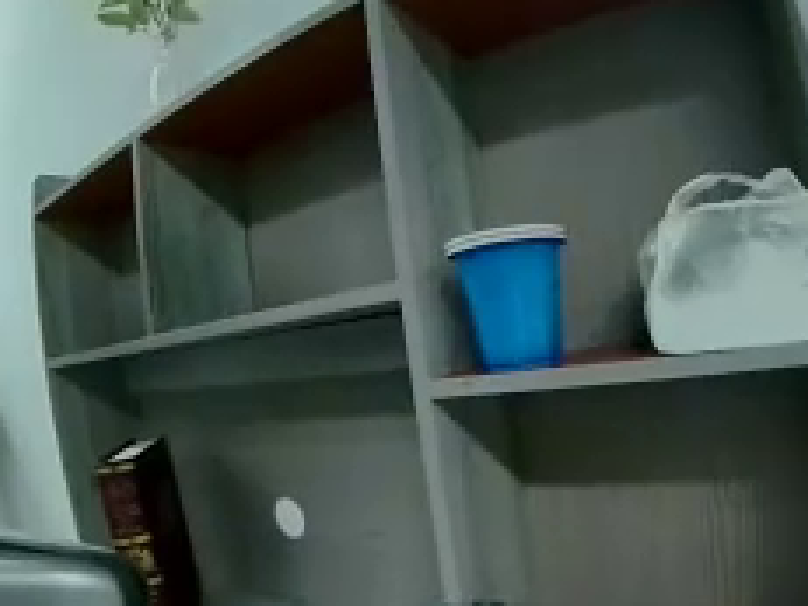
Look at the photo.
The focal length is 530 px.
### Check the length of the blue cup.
About 8.2cm

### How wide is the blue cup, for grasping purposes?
About 5.6cm

